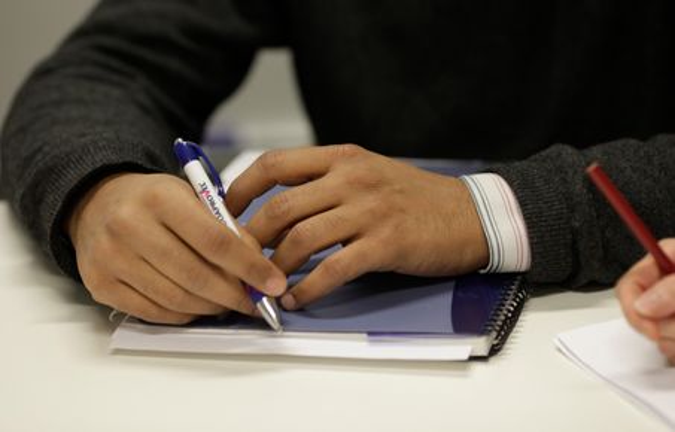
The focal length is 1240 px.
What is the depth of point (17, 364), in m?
0.712
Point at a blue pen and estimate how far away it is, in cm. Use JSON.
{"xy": [221, 213], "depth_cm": 72.3}
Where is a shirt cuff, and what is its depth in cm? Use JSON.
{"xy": [499, 222], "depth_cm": 74.4}
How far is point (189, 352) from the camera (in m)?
0.709
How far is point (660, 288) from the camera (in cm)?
62.5
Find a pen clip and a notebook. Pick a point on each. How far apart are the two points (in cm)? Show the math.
Pen clip: pixel (209, 167), depth ≈ 76.4 cm
Notebook: pixel (358, 315), depth ≈ 71.0 cm
Offset in the image plane ≈ 12.5 cm
Depth offset = 76.4 − 71.0 = 5.4 cm
Total distance = √(offset in the image plane² + depth offset²) = √(12.5² + 5.4²) = 13.6 cm
